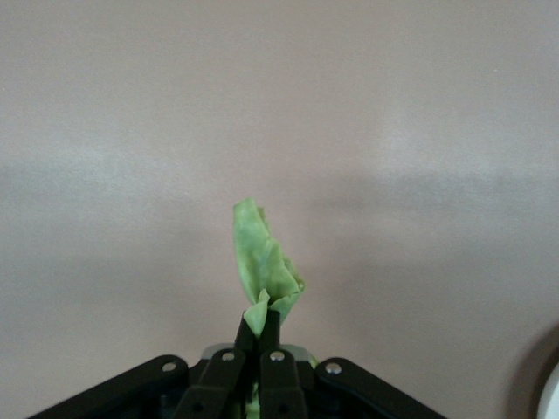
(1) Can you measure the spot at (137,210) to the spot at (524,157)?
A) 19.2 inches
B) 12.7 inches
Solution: B)
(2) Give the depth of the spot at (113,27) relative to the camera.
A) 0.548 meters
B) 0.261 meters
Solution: B)
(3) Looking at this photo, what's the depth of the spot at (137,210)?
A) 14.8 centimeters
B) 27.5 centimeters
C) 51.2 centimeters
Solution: B)
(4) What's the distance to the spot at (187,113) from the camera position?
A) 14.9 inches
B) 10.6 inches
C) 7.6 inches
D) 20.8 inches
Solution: B)
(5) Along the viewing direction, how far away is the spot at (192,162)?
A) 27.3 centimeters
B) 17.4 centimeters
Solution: A)
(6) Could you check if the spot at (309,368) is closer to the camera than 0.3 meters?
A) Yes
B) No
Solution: A)
